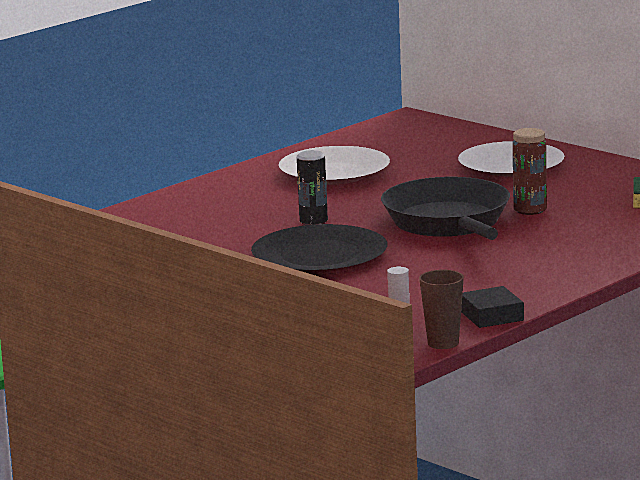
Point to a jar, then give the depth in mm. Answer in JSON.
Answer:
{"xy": [529, 171], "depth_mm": 4473}

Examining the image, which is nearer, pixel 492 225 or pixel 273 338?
pixel 273 338

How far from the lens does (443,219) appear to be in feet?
14.37

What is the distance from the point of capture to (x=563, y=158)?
476.0cm

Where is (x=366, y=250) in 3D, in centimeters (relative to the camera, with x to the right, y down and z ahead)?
(8.3, 1.9, 433.4)

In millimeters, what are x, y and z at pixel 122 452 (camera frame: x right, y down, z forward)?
(-357, 384, 4369)

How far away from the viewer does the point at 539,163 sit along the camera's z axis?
4473 mm

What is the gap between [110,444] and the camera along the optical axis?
4388mm

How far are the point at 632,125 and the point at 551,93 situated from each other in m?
0.21

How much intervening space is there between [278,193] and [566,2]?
702 millimetres

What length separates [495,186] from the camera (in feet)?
14.91

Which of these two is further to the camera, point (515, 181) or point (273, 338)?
point (515, 181)

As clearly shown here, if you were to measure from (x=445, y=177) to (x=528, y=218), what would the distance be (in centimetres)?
20.1

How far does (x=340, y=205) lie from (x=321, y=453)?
0.76 metres

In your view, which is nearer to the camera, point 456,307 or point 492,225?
point 456,307

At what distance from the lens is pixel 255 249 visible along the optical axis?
4.34 metres

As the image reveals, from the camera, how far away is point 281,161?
480.5 cm

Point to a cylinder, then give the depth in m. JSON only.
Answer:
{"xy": [398, 284], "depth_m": 4.034}

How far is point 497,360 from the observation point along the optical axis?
5232 millimetres
